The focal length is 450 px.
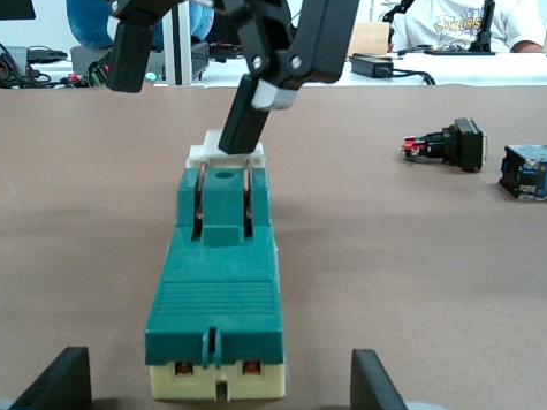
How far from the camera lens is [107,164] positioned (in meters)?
0.37

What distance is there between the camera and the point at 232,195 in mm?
194

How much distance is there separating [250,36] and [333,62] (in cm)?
3.8

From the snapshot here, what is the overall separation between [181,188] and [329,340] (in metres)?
0.09

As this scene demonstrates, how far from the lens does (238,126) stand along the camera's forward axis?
0.697 ft

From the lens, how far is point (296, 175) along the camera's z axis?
353mm

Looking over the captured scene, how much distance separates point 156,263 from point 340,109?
1.354 feet

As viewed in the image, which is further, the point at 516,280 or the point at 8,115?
the point at 8,115

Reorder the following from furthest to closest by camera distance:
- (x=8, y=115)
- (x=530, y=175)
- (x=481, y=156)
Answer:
(x=8, y=115), (x=481, y=156), (x=530, y=175)

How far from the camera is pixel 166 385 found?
14.3 cm

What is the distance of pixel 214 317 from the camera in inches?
5.58

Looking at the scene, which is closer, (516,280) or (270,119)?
(516,280)

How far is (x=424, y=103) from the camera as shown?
0.63 metres

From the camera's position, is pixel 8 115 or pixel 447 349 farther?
pixel 8 115

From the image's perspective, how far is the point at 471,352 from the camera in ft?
0.57

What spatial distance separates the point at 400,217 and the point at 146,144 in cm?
25.1

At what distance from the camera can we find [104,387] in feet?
0.50

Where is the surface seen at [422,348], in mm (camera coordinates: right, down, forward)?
(57, 55, 175)

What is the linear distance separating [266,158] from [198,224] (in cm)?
20.2

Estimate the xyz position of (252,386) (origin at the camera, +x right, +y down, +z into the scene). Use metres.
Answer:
(-0.007, 0.059, 0.145)

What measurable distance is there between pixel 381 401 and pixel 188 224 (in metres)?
0.11

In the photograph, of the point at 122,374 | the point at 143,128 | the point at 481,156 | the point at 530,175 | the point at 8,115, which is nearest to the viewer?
the point at 122,374

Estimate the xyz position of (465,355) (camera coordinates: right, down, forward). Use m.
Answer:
(0.073, 0.057, 0.173)
